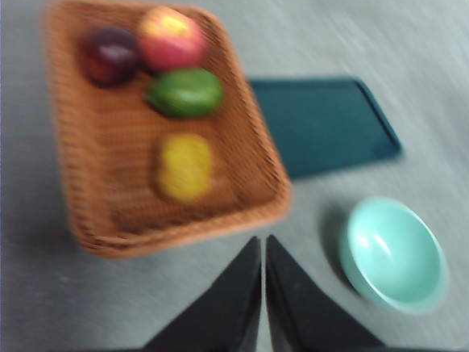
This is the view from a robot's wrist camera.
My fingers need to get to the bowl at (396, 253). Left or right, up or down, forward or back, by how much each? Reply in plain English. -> Looks like 6.3 in to the right, 7.6 in down and 10.8 in forward.
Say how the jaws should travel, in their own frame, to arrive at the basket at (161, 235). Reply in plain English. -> The fingertips will meet the basket at (161, 235) after a gripper-frame move of 3.3 in to the left, 3.5 in down and 5.9 in forward.
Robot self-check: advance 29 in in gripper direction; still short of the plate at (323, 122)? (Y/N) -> N
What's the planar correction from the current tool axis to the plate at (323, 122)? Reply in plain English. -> The in-plane displacement from the gripper axis to the plate at (323, 122) amounts to 3.3 in to the right and 2.6 in down.
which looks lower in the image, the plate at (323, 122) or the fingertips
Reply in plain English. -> The fingertips are lower in the image.
